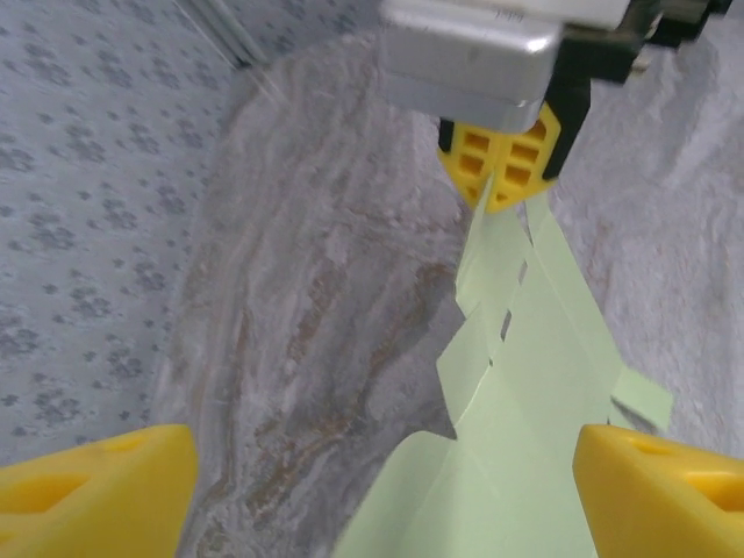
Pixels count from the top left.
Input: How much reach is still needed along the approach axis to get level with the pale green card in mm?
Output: 112 mm
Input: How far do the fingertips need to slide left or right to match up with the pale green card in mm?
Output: right: 63 mm
